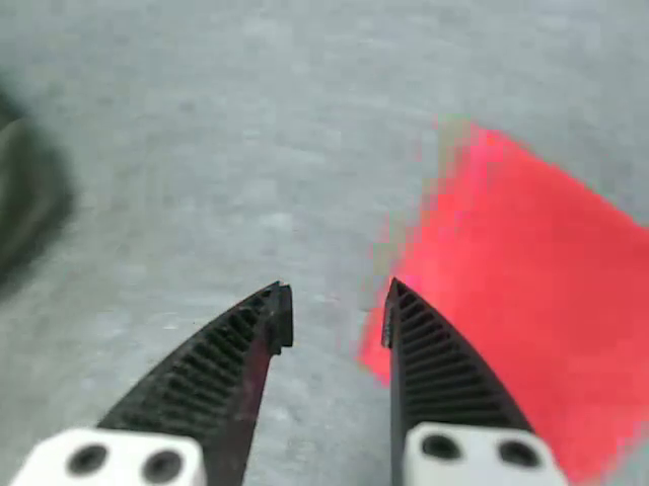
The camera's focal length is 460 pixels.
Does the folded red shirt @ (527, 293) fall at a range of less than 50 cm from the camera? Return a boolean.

True

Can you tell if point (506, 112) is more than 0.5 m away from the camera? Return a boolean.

False

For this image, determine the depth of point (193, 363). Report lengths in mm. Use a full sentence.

The distance between the lens and point (193, 363) is 98 mm.

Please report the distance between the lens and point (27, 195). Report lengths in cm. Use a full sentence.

Looking through the camera, point (27, 195) is about 23.6 cm away.

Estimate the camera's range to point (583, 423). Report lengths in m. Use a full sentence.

The distance between the lens and point (583, 423) is 0.257 m.

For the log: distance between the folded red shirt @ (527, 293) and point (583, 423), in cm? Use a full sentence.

A straight line from the folded red shirt @ (527, 293) to point (583, 423) would be 8.4 cm long.

